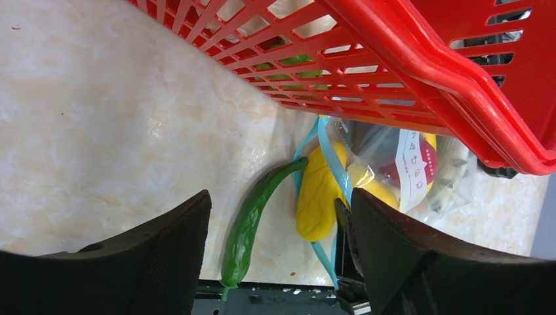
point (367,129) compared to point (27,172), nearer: point (27,172)
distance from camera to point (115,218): 261 mm
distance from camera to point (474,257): 61 mm
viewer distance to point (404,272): 83 mm
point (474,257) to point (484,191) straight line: 612 mm
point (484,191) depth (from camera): 555 mm
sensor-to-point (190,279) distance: 114 mm
